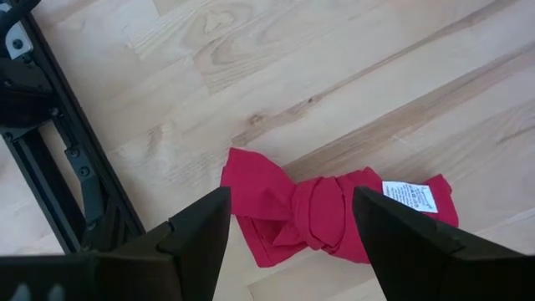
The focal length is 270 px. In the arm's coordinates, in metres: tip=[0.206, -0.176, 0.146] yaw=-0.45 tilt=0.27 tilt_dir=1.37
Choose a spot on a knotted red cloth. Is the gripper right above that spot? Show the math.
Knotted red cloth: at (309, 212)
Spot straight below the gripper: (291, 158)
Offset right in the image ~ 0.015 m
Offset up in the image ~ -0.040 m
Image right, in the arm's axes = (cos(yaw), sin(yaw)) = (cos(-0.45), sin(-0.45)) = (0.900, -0.435)
Image up, in the arm's axes = (-sin(yaw), cos(yaw)) = (0.435, 0.900)
Move = offset right * image right + offset up * image up = 0.015 * (0.900, -0.435) + (-0.040) * (0.435, 0.900) = (-0.004, -0.043) m
Target = tip + move = (0.206, -0.176) + (-0.004, -0.043) = (0.202, -0.219) m
Length of the move = sqrt((-0.004)**2 + (-0.043)**2) = 0.043 m
Lined up (within 0.02 m)? 0.043 >= 0.02, so no
